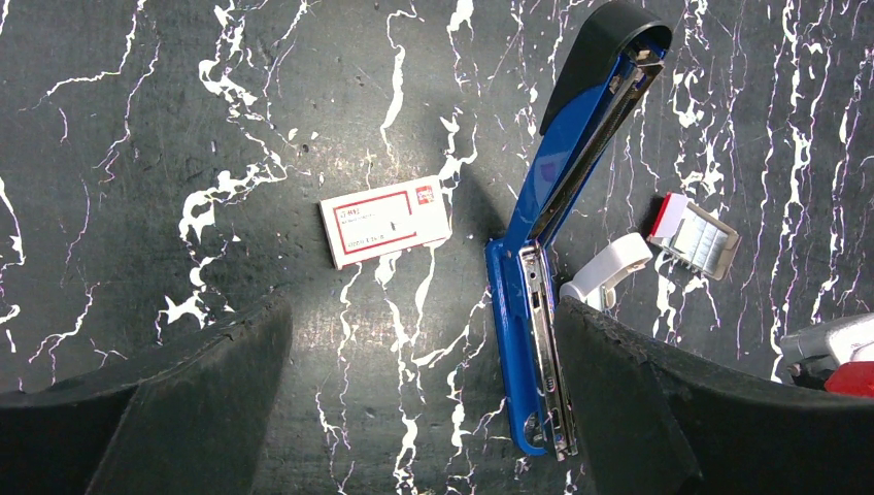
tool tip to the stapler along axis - 7.4 cm
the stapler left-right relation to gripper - right
